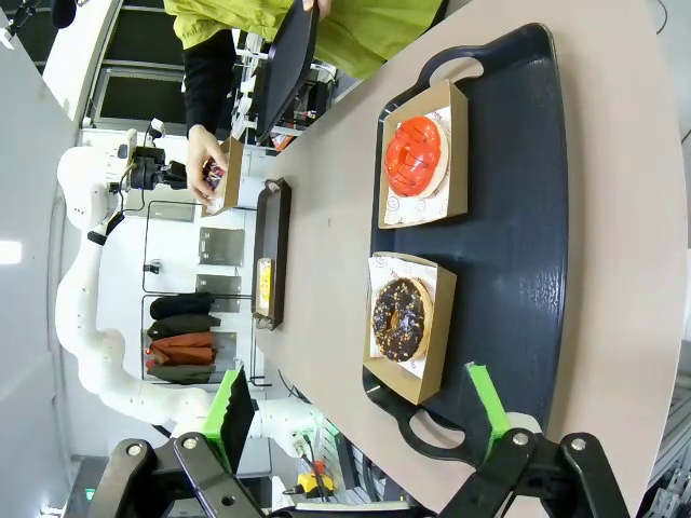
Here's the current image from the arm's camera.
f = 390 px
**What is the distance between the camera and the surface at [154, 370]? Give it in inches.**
146.9

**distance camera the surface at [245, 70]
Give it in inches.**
129.6

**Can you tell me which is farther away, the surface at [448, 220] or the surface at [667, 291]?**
surface at [448, 220]

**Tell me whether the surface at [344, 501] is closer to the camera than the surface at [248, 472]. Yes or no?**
Yes

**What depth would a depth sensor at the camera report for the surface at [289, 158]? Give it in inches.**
39.0

